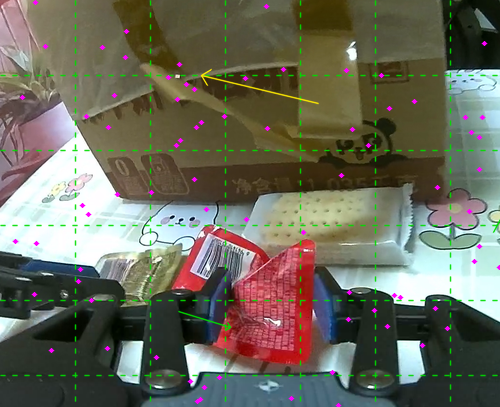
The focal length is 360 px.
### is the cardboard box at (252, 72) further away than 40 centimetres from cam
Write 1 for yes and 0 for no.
0

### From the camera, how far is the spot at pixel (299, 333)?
12.9 centimetres.

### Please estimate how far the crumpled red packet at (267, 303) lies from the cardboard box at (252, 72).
12.4 centimetres.

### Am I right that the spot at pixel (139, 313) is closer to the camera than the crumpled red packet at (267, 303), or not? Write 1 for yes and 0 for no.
1

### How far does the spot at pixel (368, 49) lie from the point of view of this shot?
15.9 centimetres.

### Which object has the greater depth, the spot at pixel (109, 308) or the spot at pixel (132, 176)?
The spot at pixel (132, 176).

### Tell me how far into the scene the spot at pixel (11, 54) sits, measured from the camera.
51.8 centimetres.

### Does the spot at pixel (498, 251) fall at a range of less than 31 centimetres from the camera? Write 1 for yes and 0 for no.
1

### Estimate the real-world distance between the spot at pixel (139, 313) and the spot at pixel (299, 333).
6.4 centimetres.

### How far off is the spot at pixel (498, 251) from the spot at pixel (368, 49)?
13.1 centimetres.

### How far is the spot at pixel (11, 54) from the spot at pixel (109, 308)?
66.7 centimetres.

